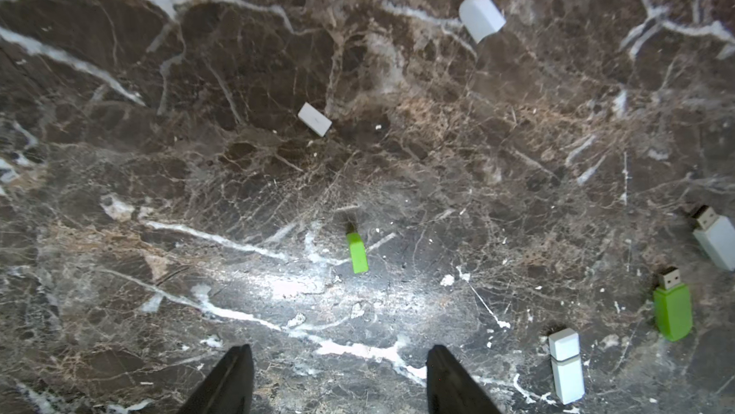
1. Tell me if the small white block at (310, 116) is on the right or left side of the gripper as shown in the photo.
left
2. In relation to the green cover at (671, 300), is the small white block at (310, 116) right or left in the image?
left
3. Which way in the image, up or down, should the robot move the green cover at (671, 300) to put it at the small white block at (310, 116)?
up
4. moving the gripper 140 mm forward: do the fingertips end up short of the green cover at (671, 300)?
no
